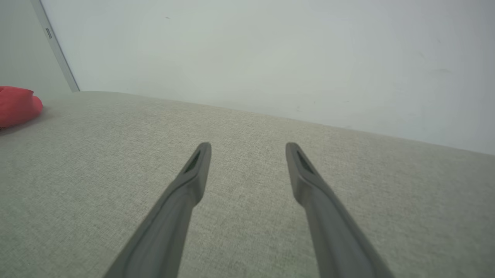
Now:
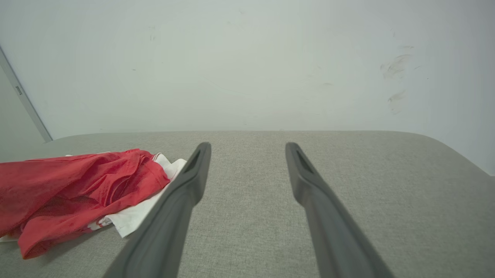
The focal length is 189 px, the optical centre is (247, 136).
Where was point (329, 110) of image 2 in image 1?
[433, 111]
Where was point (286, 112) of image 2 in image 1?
[364, 103]
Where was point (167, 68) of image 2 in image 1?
[208, 19]
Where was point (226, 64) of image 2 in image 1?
[291, 19]
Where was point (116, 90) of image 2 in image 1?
[146, 43]
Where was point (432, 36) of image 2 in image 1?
out of view
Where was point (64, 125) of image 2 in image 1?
[92, 78]
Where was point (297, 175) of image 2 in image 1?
on the gripper
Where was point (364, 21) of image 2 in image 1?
out of view
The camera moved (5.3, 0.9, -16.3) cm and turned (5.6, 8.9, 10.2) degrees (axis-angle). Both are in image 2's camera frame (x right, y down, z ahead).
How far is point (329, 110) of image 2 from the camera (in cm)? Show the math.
In image 1: (433, 111)
Lens distortion: too large to triangulate
Depth ≈ 61.4 cm
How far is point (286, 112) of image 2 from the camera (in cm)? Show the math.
In image 1: (364, 103)
Lens distortion: small
With the camera's turn undone = (364, 103) rotated by (-5.6, -8.9, -10.2) degrees = (320, 108)
Disparity in x = 320 - 286 = 34 px
Pixels from centre = 320 - 247 = 73 px
Depth = (focal length · move right - pixels from centre · move ahead) / disparity = (189 · 5.3 - 73 · (-16.3)) / 34 = (1001.7 - (-1189.9)) / 34 = 2191.6 / 34 = 64.5 cm
